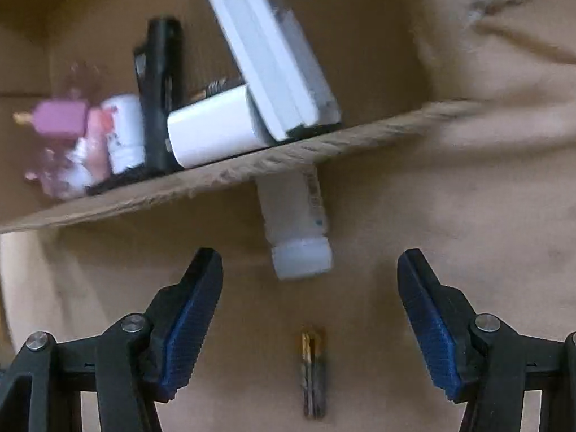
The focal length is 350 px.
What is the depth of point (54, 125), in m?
0.17
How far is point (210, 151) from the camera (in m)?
0.14
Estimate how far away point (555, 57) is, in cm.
12.3
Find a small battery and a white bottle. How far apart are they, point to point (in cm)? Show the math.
Small battery: at (313, 371), depth ≈ 14.0 cm
White bottle: at (294, 227), depth ≈ 13.7 cm
Difference in the image plane ≈ 7.0 cm
Depth difference = 14.0 - 13.7 = 0.3 cm
Straight-line distance = sqrt(difference in the image plane^2 + depth difference^2) = sqrt(7.0^2 + 0.3^2) = 7.0 cm
